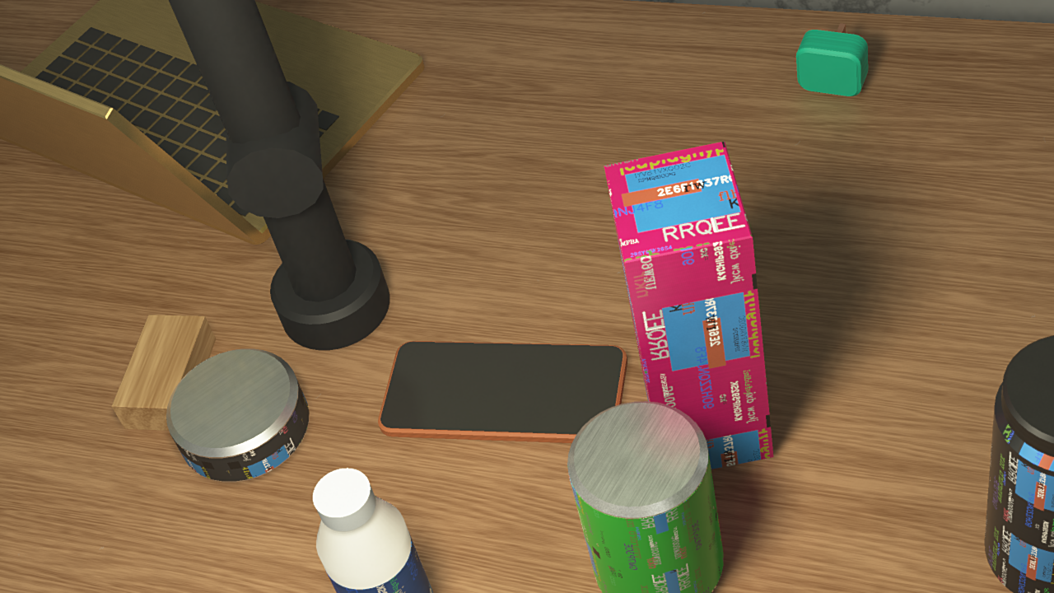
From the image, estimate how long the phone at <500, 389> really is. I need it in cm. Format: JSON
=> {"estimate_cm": 15.1}
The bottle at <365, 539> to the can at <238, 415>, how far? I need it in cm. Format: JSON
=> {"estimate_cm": 20.1}
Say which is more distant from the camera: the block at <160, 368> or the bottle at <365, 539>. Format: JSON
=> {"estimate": "block"}
